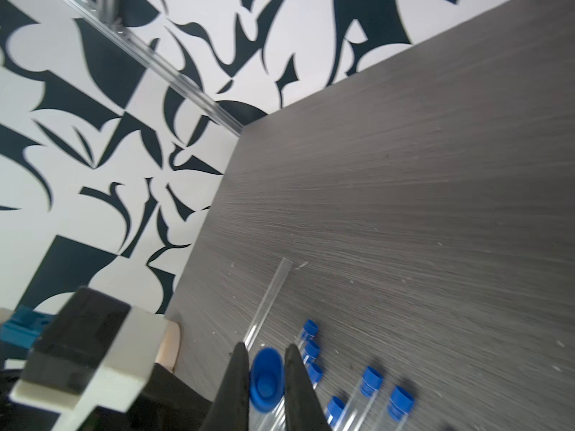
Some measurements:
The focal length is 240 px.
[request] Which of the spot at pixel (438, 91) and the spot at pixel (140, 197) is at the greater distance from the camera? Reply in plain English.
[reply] The spot at pixel (140, 197) is deeper.
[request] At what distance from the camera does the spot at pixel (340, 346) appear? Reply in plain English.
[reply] 26.4 cm or so.
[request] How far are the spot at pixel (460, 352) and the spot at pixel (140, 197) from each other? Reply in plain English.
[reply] My estimate is 71.2 cm.
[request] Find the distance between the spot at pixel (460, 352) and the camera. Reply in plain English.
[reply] It's about 19.4 cm away.
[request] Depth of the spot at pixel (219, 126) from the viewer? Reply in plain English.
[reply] That's 76.6 cm.
